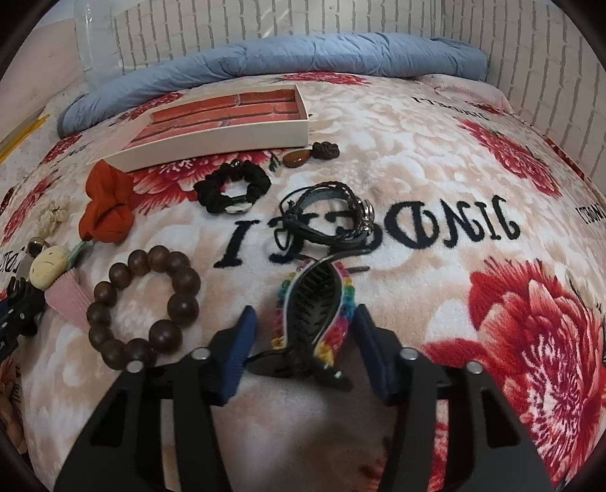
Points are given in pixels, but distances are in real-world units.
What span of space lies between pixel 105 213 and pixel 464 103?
0.936 m

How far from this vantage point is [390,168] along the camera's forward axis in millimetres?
216

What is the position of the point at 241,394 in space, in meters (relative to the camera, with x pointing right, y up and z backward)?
(-0.029, -0.068, -0.091)

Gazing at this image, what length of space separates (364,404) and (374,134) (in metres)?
0.298

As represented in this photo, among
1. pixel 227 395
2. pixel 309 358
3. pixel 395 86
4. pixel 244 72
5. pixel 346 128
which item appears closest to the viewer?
pixel 227 395

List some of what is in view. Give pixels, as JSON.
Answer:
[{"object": "dark wooden bead bracelet", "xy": [144, 307]}]

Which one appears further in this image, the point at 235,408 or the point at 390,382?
the point at 235,408

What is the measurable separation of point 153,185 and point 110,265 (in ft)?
0.368

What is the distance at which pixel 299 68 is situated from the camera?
63.0 centimetres

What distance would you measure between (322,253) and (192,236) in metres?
0.101

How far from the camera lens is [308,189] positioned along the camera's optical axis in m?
0.189

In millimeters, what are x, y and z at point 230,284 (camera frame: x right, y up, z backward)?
(-46, -23, -139)

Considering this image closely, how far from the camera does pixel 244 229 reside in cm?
17.2

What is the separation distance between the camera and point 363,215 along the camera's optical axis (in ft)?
0.538

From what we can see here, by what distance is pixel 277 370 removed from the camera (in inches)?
3.45

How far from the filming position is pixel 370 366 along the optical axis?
0.077 metres

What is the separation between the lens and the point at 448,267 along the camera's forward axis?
14.0 centimetres

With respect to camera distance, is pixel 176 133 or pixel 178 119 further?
pixel 178 119
